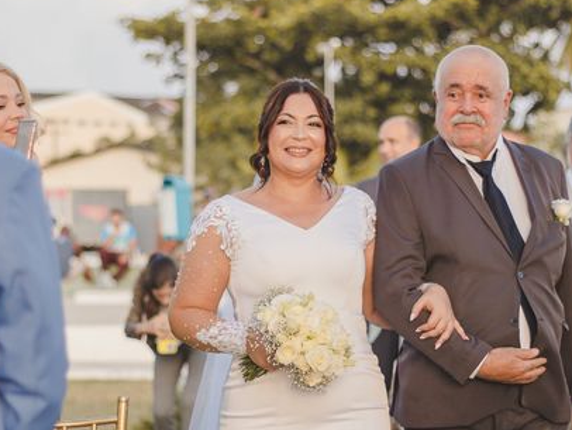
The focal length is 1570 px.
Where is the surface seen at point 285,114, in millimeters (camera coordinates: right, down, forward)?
(-3, -404, 6363)

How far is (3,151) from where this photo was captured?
3416 mm

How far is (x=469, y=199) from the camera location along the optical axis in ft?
19.3

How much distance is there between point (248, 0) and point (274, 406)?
1890 inches

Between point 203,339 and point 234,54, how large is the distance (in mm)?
47627

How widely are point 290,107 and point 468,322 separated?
1.18 m

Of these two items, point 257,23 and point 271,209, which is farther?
point 257,23

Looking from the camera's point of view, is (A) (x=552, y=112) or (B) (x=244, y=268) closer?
(B) (x=244, y=268)

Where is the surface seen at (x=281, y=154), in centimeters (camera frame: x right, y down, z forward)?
(-2, -24, 637)

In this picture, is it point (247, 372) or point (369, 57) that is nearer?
point (247, 372)

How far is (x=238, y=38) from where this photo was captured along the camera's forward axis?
5259cm

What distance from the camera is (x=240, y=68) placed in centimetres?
5357

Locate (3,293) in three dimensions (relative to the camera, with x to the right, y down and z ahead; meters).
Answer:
(-0.61, 0.17, 3.36)

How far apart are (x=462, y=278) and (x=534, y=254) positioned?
0.96 ft

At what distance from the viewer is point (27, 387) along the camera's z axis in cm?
341

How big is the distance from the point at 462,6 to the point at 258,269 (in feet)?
150

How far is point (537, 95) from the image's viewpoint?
50.6m

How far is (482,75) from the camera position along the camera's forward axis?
6.01 metres

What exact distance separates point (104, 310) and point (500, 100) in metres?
26.3

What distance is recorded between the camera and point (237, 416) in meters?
6.18

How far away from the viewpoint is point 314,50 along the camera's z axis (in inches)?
2039
